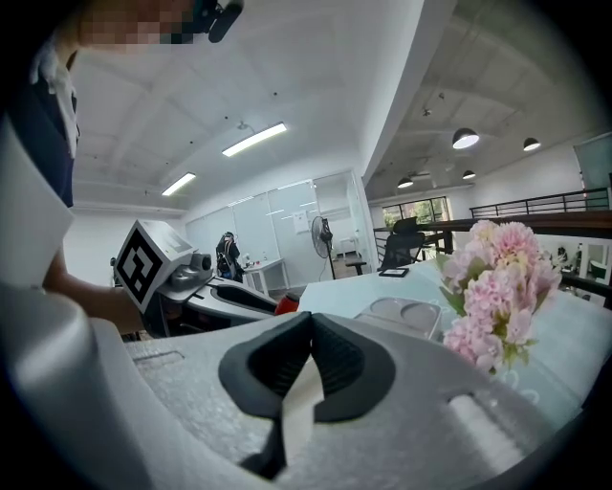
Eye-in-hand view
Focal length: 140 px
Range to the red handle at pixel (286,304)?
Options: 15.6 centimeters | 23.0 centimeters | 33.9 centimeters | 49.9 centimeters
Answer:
15.6 centimeters
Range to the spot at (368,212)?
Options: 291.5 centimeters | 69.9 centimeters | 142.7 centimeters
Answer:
291.5 centimeters
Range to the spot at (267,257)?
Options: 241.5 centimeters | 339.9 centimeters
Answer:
339.9 centimeters
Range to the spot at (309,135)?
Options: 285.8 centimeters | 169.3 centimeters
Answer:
285.8 centimeters
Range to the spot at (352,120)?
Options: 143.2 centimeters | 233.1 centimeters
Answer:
233.1 centimeters
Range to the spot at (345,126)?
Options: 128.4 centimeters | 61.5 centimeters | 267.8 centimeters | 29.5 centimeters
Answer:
267.8 centimeters
